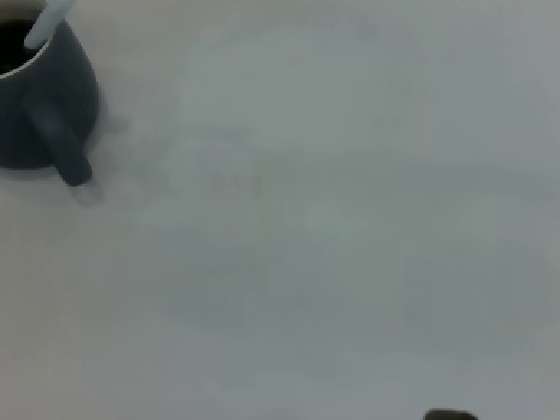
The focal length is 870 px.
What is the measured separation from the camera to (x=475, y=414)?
47.3cm

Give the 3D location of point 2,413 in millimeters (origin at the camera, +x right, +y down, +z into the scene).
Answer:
(-151, 111, 482)

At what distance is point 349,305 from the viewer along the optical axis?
0.508 meters

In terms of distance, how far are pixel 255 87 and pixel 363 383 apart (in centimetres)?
21.9

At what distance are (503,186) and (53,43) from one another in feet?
0.927

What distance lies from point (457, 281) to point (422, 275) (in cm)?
2.0

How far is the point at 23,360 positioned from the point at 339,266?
18.8cm

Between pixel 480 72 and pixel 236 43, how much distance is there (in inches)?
6.60

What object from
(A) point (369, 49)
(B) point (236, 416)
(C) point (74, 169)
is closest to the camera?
(B) point (236, 416)

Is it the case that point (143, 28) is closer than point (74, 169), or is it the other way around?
point (74, 169)

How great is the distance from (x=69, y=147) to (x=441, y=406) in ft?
0.880

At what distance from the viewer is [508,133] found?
0.566 meters

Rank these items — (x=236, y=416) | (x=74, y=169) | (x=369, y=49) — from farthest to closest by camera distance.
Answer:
(x=369, y=49) → (x=74, y=169) → (x=236, y=416)

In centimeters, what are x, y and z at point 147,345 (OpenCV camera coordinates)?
(-7.5, 7.8, 49.9)

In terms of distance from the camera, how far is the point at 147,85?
23.42 inches

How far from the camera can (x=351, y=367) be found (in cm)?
48.8

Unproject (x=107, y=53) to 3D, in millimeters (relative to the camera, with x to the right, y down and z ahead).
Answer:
(-118, -107, 609)

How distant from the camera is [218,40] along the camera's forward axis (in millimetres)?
613

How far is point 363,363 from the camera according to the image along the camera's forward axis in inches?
19.28

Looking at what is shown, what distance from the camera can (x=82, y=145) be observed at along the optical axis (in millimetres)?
573

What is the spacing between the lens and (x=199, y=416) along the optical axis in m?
0.477

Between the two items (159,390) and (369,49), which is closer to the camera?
(159,390)

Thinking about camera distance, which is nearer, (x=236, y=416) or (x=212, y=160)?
(x=236, y=416)
